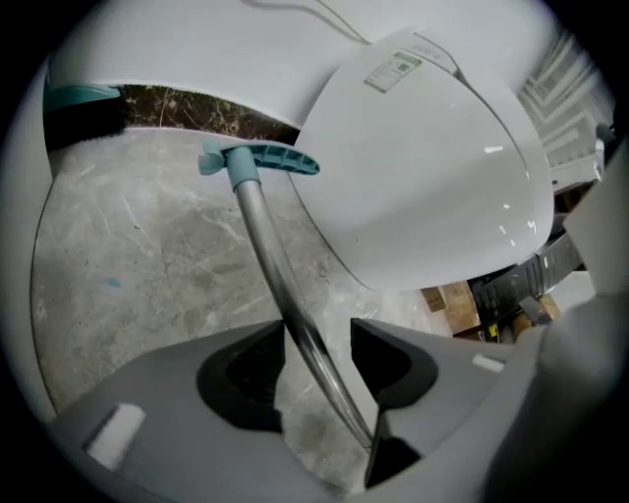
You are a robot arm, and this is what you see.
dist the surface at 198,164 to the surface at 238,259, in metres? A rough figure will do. 0.21 m
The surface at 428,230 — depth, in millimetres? 211 mm
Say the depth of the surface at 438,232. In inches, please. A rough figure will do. 8 in
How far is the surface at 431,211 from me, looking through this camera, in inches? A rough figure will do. 8 in
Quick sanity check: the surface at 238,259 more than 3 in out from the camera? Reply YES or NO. YES
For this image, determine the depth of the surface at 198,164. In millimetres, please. 213 mm
